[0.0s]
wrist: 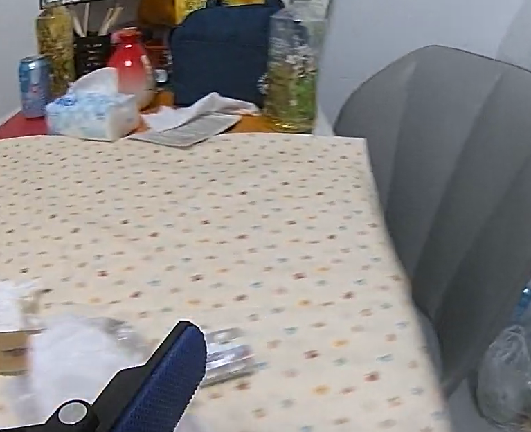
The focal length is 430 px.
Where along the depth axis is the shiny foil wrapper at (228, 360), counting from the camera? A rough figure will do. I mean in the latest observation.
11 inches
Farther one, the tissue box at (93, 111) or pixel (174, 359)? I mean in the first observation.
The tissue box at (93, 111)
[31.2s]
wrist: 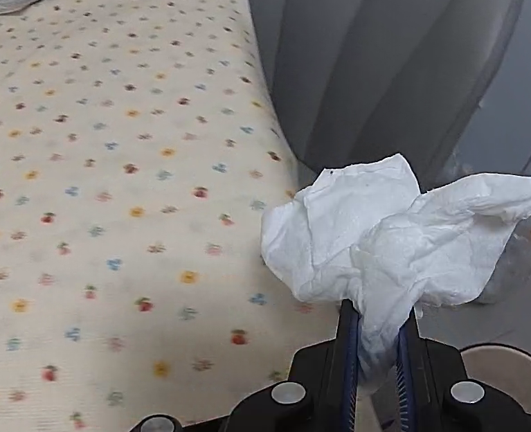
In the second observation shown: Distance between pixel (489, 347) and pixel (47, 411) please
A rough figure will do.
22 inches
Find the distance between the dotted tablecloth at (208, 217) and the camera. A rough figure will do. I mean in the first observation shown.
18 inches
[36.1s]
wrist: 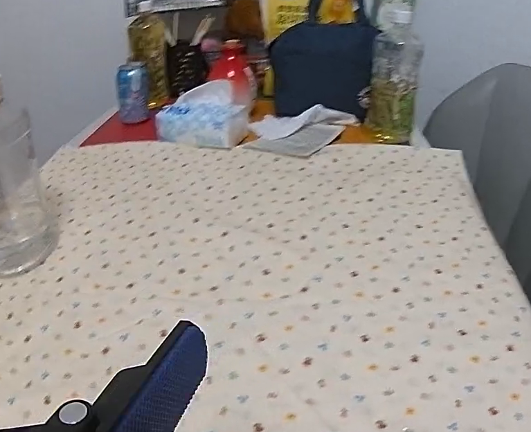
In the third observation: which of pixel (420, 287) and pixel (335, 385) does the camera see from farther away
Pixel (420, 287)
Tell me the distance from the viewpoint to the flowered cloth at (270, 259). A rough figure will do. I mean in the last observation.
18 inches
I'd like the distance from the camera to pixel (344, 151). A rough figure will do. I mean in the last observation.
26 inches
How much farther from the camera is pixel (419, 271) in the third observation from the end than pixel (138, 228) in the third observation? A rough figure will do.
10 inches
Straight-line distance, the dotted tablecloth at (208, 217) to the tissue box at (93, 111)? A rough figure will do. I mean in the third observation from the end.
12 inches
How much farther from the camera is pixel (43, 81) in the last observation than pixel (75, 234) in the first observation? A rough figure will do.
28 inches
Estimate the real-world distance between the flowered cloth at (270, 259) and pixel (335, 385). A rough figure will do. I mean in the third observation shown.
7 inches
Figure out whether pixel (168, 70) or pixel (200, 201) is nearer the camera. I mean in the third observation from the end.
Pixel (200, 201)
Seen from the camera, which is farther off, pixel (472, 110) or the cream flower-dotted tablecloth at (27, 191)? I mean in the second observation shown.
Pixel (472, 110)
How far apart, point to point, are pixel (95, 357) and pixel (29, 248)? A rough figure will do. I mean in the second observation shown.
3 inches
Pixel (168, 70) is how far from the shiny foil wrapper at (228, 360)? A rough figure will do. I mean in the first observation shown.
30 inches
